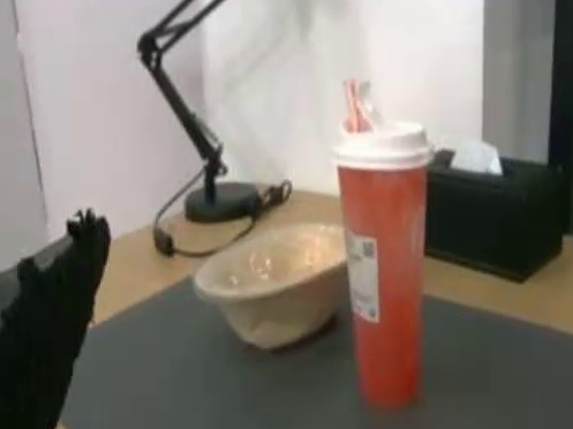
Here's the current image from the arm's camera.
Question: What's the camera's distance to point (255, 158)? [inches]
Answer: 50.6 in

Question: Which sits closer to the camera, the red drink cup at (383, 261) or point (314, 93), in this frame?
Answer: The red drink cup at (383, 261)

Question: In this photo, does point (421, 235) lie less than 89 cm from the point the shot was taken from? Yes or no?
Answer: Yes

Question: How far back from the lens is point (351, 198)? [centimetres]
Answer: 47.9 cm

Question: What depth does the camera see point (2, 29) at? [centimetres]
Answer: 122.0 cm

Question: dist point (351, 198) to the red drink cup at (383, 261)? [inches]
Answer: 1.9 in

